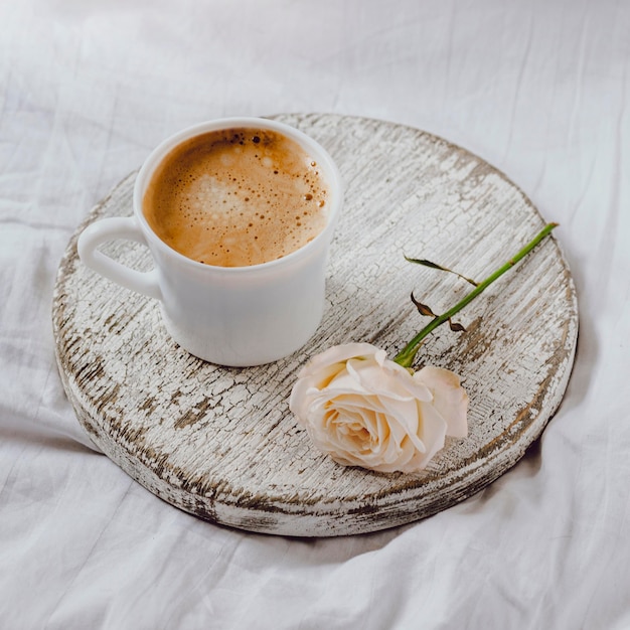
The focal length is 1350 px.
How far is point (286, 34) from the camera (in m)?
0.76
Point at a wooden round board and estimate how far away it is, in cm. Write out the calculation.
Pixel: (366, 299)
Edge pixels: (93, 436), (564, 263)
Apparent size = √((564 − 93)² + (436 − 263)²) = 502 px
Real size ≈ 21.2 cm
Distance = focal length × real size ÷ apparent size = 1350 × 21.2 ÷ 502 = 57.0 cm
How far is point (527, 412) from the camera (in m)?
0.55
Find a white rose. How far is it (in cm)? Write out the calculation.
Pixel: (377, 408)
Edge pixels: (291, 391), (466, 426)
Apparent size = √((466 − 291)² + (426 − 391)²) = 178 px
Real size ≈ 6.8 cm
Distance = focal length × real size ÷ apparent size = 1350 × 6.8 ÷ 178 = 51.6 cm
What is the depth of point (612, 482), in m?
0.55
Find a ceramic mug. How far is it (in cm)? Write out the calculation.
Pixel: (216, 291)
Edge pixels: (86, 228), (323, 303)
Apparent size = √((323 − 86)² + (303 − 228)²) = 249 px
Real size ≈ 10.0 cm
Distance = focal length × real size ÷ apparent size = 1350 × 10.0 ÷ 249 = 54.2 cm
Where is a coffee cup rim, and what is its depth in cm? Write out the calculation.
Pixel: (252, 125)
Edge pixels: (135, 185), (342, 189)
Apparent size = √((342 − 135)² + (189 − 185)²) = 207 px
Real size ≈ 8.6 cm
Distance = focal length × real size ÷ apparent size = 1350 × 8.6 ÷ 207 = 56.1 cm
